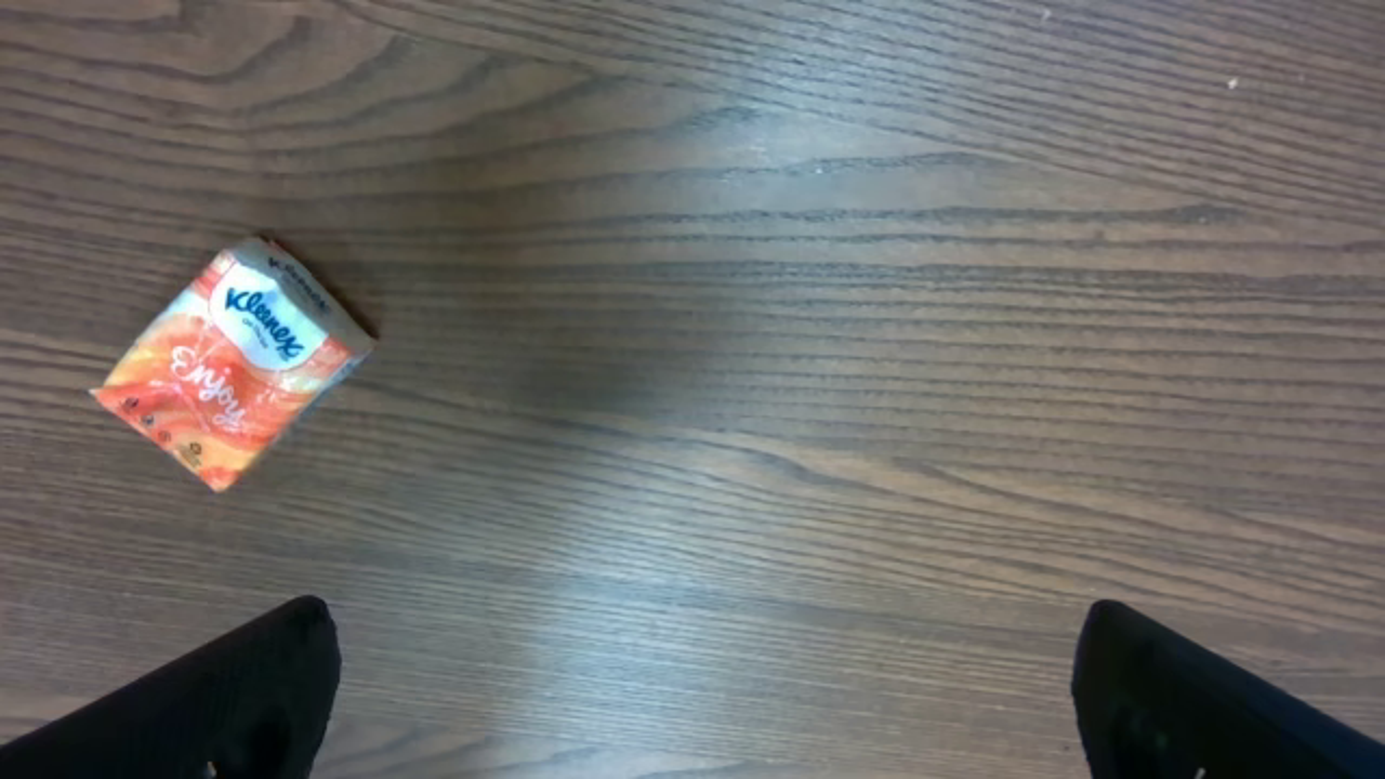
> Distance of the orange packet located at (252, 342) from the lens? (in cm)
23.0 cm
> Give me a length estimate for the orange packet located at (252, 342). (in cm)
7.8 cm
